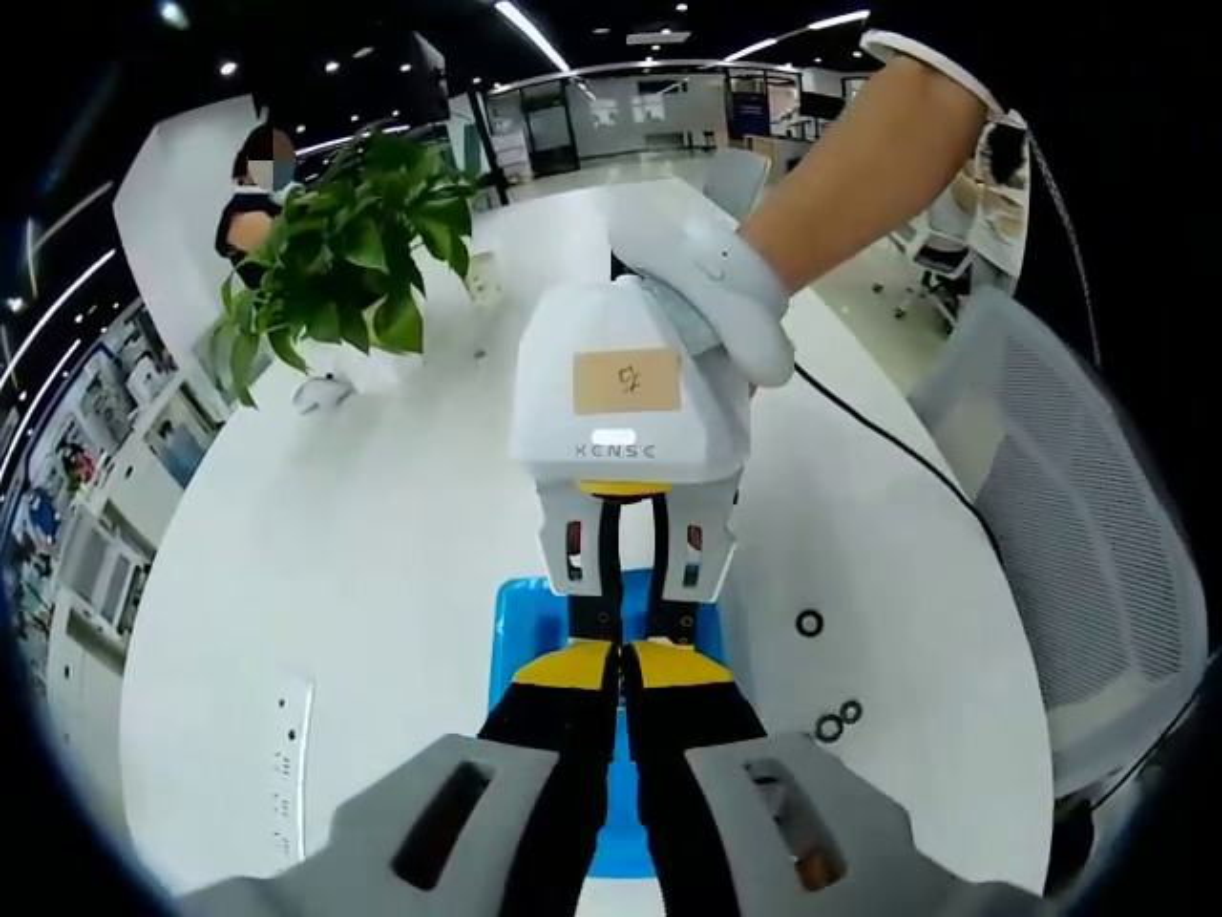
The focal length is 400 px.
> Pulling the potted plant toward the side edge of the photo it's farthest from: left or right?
right
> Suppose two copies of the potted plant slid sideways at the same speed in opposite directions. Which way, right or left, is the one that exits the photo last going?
right
